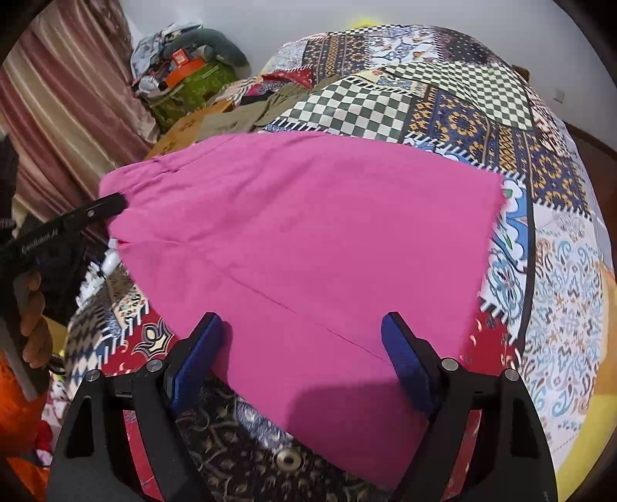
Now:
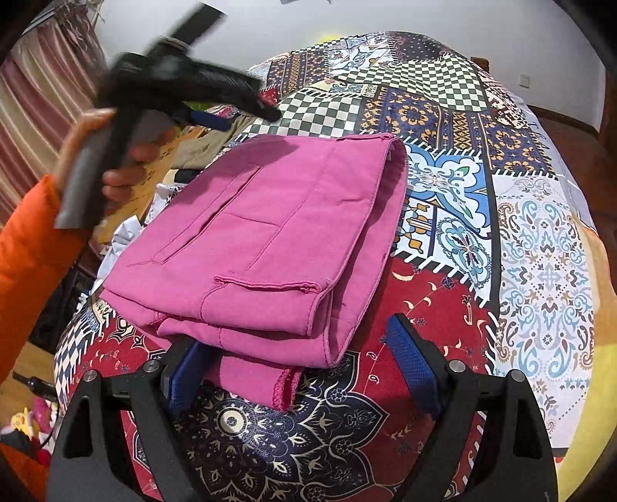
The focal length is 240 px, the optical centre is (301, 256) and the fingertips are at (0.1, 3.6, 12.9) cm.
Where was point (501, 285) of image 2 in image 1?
[529, 323]
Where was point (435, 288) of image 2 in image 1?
[480, 327]
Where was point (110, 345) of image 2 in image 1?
[137, 359]
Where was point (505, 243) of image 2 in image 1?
[539, 281]
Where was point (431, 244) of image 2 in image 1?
[479, 278]
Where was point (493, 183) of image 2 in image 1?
[533, 213]
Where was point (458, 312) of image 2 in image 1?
[497, 352]
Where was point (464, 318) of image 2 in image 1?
[500, 358]
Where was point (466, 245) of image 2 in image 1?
[508, 281]
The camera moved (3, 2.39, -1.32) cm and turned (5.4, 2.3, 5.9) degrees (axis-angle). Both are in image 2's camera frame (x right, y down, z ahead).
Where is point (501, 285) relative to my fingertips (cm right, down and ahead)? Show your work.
Same point in image 1: (529, 323)
Lens distortion: too large to triangulate
Depth ≈ 13.5 cm
Right of the camera ≈ 15.4 cm
Down from the camera ≈ 2.3 cm
From the fingertips = (right, down, depth) − fingertips = (15.4, 2.3, 13.5) − (0.1, 3.6, 12.9) = (15.3, -1.3, 0.6) cm
Would the fingertips close on that exact spot? no
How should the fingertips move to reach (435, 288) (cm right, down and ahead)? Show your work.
Same point in image 1: (480, 327)
Lens distortion: too large to triangulate
Depth ≈ 12.5 cm
Right of the camera ≈ 7.9 cm
Down from the camera ≈ 1.9 cm
From the fingertips = (right, down, depth) − fingertips = (7.9, 1.9, 12.5) − (0.1, 3.6, 12.9) = (7.8, -1.7, -0.4) cm
Would the fingertips close on that exact spot? no
